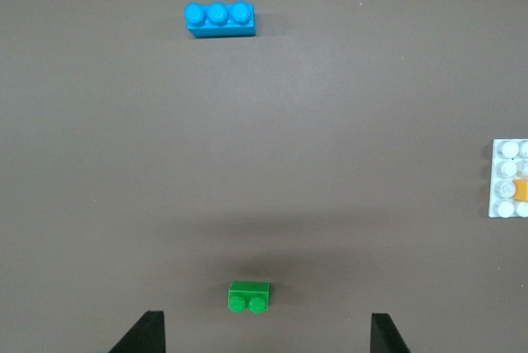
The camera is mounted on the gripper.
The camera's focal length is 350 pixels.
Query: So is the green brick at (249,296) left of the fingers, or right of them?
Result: Left.
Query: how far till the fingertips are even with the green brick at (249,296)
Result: ~0.368 m.
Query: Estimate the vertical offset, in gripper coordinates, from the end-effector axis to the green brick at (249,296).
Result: Down 0.139 m.
